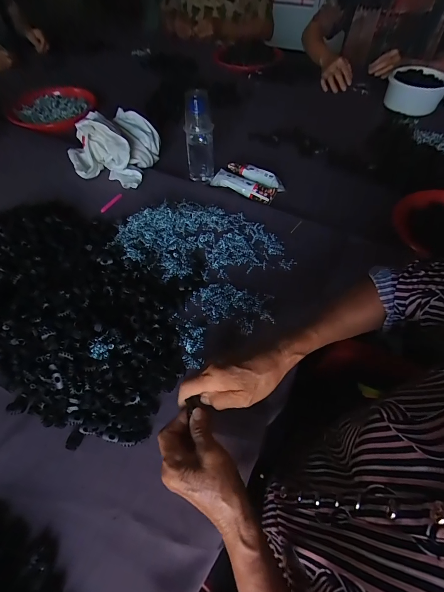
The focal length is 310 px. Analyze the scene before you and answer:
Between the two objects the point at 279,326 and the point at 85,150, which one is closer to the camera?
the point at 279,326

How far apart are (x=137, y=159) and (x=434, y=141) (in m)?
0.755

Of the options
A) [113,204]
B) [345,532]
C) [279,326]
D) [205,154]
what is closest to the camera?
[345,532]

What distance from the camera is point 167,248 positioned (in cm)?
57.5

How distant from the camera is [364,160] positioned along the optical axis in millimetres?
780

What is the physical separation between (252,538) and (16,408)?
333 millimetres

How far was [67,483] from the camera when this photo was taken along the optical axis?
353 millimetres

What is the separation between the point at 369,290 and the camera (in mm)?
377

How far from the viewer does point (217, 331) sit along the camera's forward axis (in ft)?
1.569

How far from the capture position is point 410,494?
0.205 m

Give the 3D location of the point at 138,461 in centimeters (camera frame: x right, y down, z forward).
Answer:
(-10.2, 20.2, 37.0)

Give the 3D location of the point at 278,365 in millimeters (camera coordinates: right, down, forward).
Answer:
(60, 74, 327)

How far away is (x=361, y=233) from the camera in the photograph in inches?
25.42

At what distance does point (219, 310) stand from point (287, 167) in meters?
0.500

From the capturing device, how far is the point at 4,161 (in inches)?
27.58

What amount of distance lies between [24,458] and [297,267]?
1.616ft

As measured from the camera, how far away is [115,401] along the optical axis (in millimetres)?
396

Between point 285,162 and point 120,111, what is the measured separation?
1.418ft

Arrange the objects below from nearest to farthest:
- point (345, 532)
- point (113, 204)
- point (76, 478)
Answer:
point (345, 532), point (76, 478), point (113, 204)

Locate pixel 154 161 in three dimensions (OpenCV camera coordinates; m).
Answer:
(-0.170, -0.336, 0.764)

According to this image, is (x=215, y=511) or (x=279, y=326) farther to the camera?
(x=279, y=326)

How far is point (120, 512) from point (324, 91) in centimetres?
126.1

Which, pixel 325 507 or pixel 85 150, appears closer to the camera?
pixel 325 507
